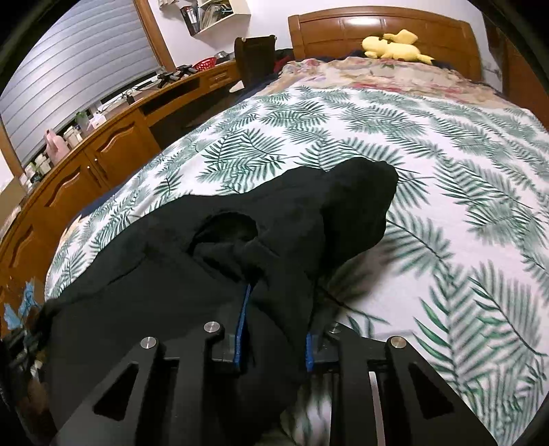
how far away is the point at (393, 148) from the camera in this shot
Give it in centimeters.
25.7

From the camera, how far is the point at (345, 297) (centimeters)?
14.0

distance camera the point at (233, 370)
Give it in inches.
2.6

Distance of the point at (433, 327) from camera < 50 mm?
no

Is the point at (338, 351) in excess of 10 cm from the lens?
no

